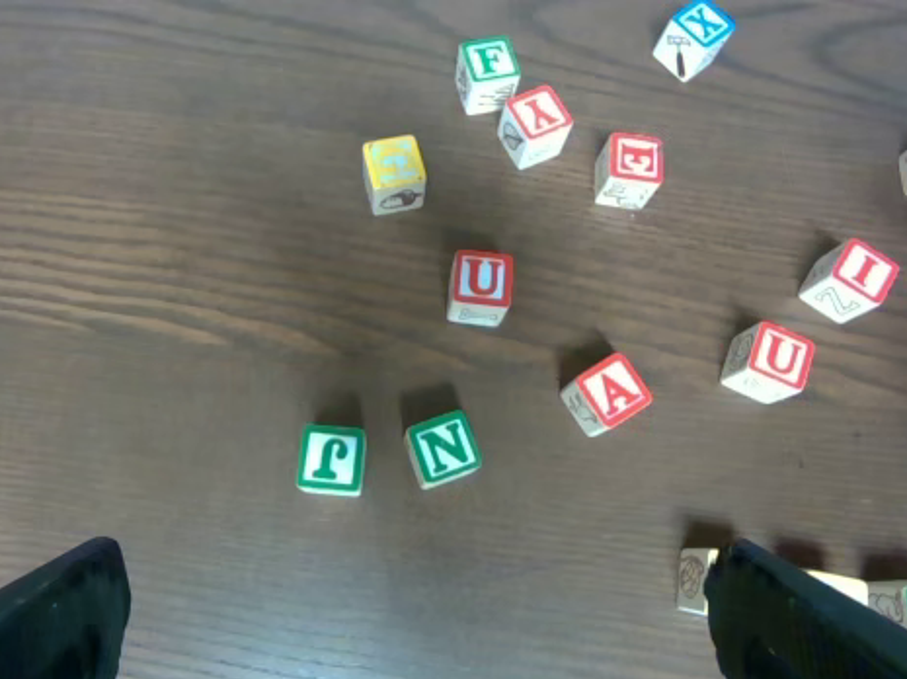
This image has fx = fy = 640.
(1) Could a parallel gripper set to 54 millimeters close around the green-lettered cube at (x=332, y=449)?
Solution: Yes.
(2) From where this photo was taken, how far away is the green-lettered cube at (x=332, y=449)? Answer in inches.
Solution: 11.9 inches.
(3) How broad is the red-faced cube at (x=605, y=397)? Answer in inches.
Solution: 1.5 inches.
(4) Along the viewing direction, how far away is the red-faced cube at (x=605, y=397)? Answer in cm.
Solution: 31.6 centimeters.
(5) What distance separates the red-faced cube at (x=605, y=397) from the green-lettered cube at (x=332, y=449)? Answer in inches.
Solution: 5.4 inches.
